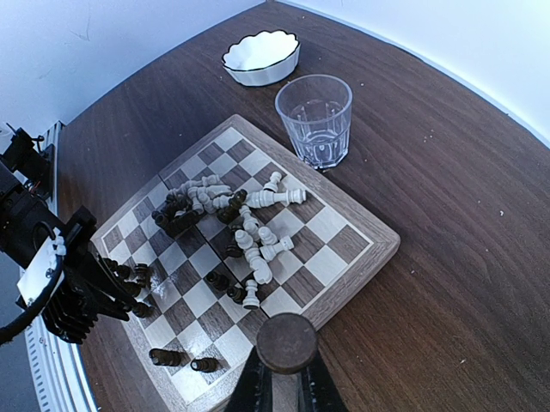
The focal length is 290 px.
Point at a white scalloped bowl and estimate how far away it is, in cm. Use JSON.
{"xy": [249, 60], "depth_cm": 50.6}
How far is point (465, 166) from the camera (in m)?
0.313
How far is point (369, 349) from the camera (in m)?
0.242
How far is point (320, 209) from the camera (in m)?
0.301
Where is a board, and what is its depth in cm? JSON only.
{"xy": [342, 245], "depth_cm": 27.6}
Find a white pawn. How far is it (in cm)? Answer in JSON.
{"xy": [270, 251], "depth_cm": 27.4}
